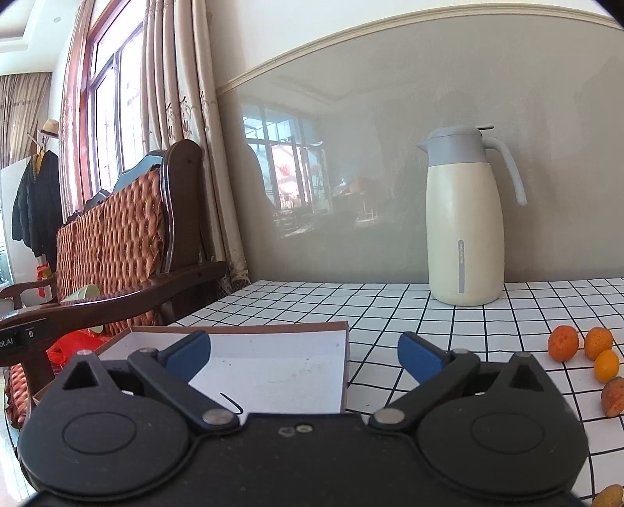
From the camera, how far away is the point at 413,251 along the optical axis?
21.72 inches

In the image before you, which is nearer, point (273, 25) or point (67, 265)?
point (273, 25)

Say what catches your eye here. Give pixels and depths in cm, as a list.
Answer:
- thermos jug (464, 230): 36.7 cm
- checked worktop (390, 308): 44.2 cm

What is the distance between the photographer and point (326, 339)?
1.067ft

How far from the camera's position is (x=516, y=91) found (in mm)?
358

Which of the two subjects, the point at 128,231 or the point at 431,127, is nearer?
the point at 431,127

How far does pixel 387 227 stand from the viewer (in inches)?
22.35

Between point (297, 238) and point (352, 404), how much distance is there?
48.4cm

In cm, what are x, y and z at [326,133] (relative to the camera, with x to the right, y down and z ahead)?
(4.5, -28.2, 58.4)

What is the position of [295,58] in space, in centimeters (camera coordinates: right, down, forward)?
(-2.5, -48.8, 56.5)

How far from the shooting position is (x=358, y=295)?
52.2 centimetres

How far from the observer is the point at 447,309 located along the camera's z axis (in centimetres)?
39.7

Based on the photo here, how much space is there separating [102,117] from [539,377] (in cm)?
228.6

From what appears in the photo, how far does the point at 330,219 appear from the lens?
2.072 feet

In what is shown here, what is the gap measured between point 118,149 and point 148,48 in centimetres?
74.7

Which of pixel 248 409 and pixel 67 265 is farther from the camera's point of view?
pixel 67 265

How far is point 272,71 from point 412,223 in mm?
496

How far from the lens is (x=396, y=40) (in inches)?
17.47
